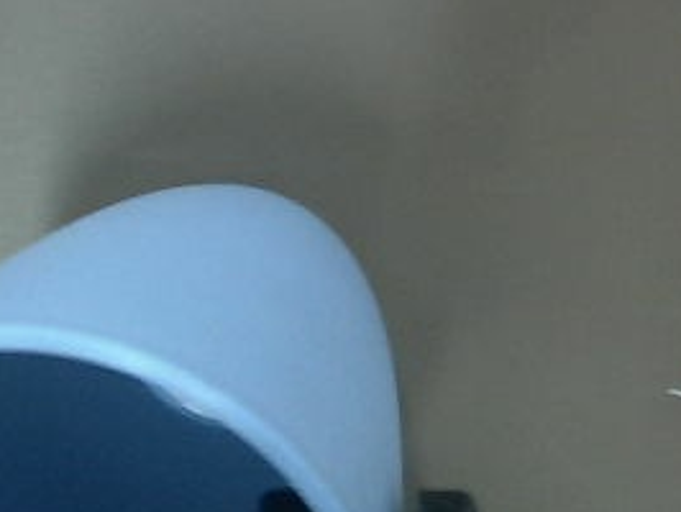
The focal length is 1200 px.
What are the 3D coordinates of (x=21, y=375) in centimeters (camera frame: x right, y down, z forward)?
(-5.6, 2.1, 20.9)

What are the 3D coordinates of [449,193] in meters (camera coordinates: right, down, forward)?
(0.021, -0.012, 0.237)

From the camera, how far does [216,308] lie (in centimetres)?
15.1

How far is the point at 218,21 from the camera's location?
227mm

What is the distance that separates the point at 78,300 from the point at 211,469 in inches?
3.35

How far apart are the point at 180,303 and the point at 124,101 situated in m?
0.090

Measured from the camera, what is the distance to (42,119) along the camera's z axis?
0.745 feet

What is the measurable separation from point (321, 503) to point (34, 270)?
0.052 m

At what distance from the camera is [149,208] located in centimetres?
20.4

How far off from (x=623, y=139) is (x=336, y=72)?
58mm

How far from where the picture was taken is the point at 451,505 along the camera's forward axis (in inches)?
5.96

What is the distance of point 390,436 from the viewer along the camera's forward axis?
0.182 m

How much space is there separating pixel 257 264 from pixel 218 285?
0.017m

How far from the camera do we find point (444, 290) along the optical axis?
0.240 m

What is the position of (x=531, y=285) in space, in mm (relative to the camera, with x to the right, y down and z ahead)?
(38, 6, 242)

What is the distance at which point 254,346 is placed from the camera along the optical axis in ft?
0.486

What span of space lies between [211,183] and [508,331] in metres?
0.067

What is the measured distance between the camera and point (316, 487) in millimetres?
132
